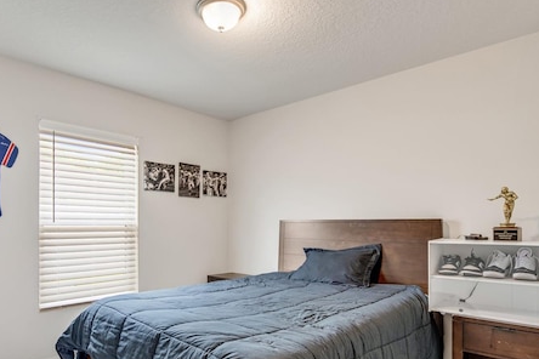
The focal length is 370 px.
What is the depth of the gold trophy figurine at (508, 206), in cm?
247.5
